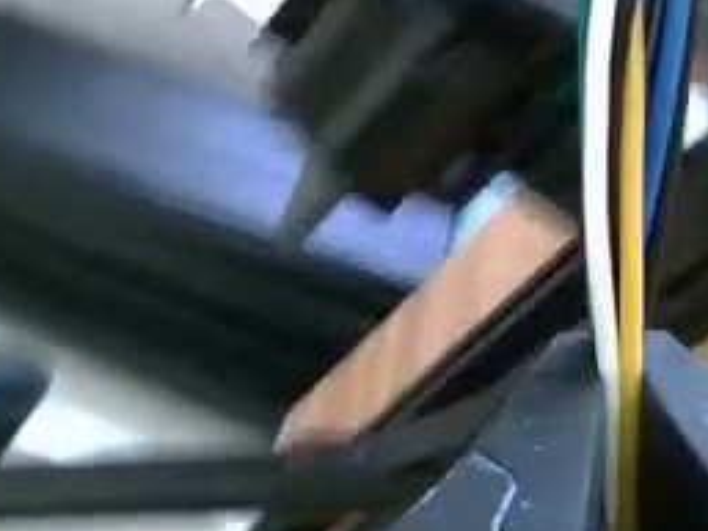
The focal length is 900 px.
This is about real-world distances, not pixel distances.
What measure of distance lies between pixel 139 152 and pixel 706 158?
252.1cm

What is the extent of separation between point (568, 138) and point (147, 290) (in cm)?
249.0

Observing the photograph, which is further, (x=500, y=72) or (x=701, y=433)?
(x=500, y=72)

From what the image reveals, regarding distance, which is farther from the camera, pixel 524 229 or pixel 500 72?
pixel 524 229

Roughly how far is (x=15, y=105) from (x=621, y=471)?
2.746 meters

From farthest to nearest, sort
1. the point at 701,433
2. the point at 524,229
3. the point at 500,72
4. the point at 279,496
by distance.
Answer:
1. the point at 524,229
2. the point at 279,496
3. the point at 500,72
4. the point at 701,433

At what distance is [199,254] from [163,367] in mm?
367

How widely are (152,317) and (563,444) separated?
2668 millimetres

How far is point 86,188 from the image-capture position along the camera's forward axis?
8.334 ft

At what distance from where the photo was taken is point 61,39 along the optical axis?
9.380ft

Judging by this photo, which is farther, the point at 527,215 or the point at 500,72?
the point at 527,215

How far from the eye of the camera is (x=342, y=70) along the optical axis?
8.86 inches

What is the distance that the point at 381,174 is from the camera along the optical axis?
0.241 meters

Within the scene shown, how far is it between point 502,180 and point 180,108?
8.757ft

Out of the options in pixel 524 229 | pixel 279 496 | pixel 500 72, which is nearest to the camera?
pixel 500 72

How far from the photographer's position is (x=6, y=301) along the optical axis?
2671 mm

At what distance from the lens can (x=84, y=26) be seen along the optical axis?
282.2cm

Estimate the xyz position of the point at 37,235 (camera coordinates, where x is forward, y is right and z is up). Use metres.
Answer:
(2.593, -0.824, 0.086)

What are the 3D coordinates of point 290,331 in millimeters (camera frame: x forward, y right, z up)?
(2665, -167, -188)

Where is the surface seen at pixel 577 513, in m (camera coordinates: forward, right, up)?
(0.061, 0.016, -0.017)

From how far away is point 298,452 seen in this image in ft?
1.169

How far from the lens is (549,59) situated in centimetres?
21.9

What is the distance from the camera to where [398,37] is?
21.4 centimetres
